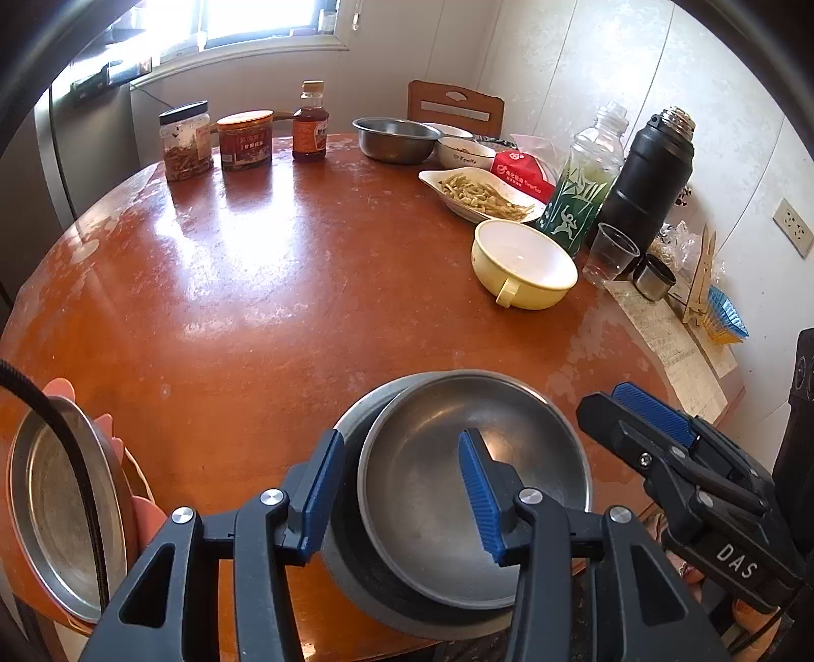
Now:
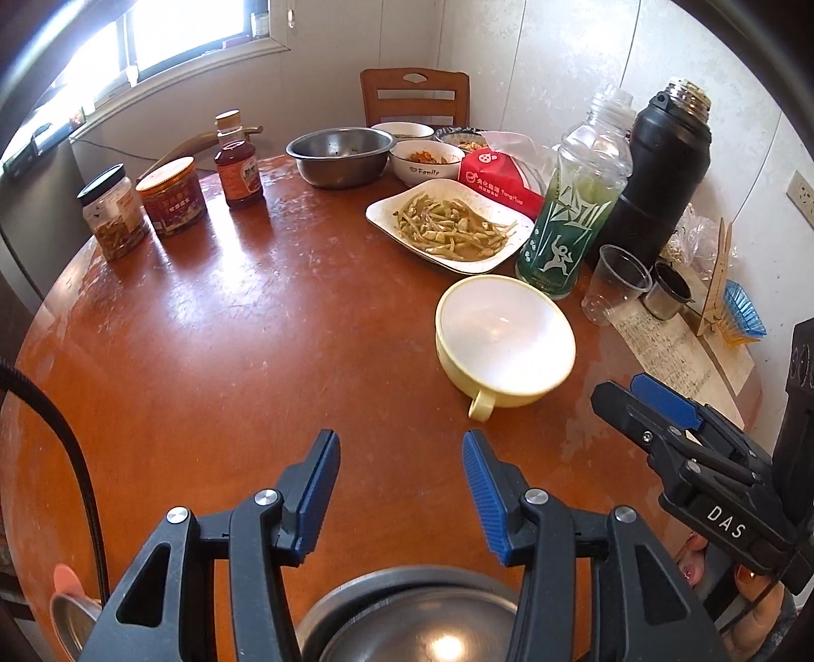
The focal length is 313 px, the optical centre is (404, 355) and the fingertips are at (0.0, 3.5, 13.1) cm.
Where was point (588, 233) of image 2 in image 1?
[590, 205]
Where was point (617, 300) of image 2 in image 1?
[612, 272]
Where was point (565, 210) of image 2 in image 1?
[573, 186]
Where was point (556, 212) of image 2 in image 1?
[566, 188]
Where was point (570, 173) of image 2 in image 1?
[578, 160]
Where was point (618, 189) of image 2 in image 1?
[613, 174]
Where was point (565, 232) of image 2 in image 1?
[572, 204]
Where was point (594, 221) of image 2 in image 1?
[594, 196]
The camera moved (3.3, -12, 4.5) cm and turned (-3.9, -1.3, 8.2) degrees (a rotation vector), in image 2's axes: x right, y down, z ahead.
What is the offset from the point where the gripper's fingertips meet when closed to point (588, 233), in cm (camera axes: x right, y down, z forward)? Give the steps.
Match in image 1: (590, 205)
Lens distortion: too large to triangulate
Depth by eye ≈ 23.4 cm
Right of the camera ≈ 16.9 cm
Down from the camera ≈ -11.2 cm
Offset = (right, down, depth) - fingertips = (16.9, -11.2, 23.4) - (0.0, 3.5, 13.1) = (16.9, -14.7, 10.3) cm
Between the fingers? no
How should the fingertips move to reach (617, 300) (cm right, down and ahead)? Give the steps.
Match in image 1: (612, 272)
Lens distortion: too large to triangulate
Depth by eye ≈ 26.0 cm
Right of the camera ≈ 21.7 cm
Down from the camera ≈ -5.6 cm
Offset = (right, down, depth) - fingertips = (21.7, -5.6, 26.0) - (0.0, 3.5, 13.1) = (21.7, -9.1, 12.9) cm
Between the fingers? no
